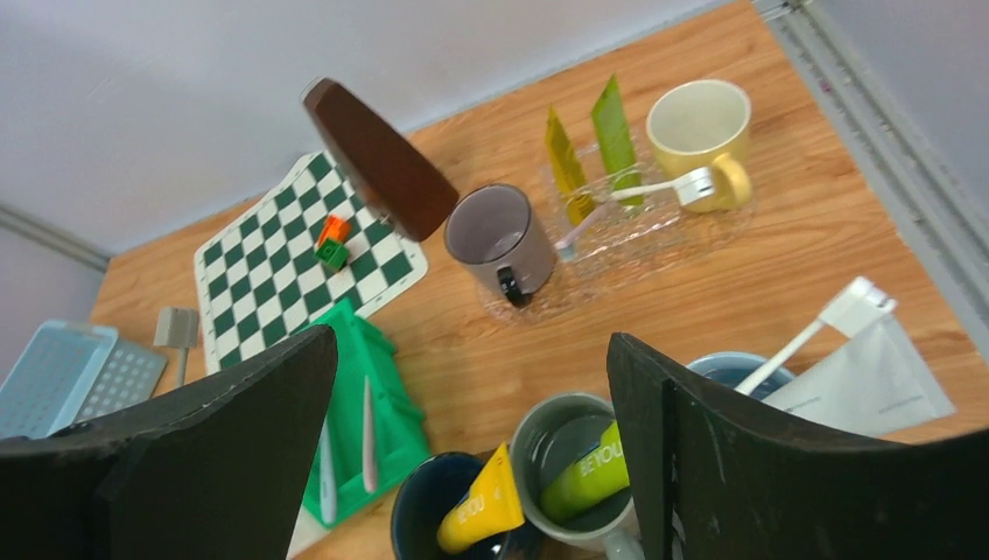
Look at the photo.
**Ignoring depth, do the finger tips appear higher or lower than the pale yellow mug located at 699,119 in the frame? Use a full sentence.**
In the frame, the finger tips appear lower than the pale yellow mug located at 699,119.

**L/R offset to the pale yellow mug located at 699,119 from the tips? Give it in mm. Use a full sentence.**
The TCP must translate sideways to align with the pale yellow mug located at 699,119, by 192 mm to the right.

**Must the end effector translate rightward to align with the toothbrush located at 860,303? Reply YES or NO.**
YES

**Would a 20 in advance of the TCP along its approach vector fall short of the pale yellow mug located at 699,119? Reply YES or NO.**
NO

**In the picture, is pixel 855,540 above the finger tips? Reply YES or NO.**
NO.

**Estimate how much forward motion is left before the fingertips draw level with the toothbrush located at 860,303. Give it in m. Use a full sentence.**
The toothbrush located at 860,303 lies ahead of the gripper tips, along the gripper axis, by 0.066 m.

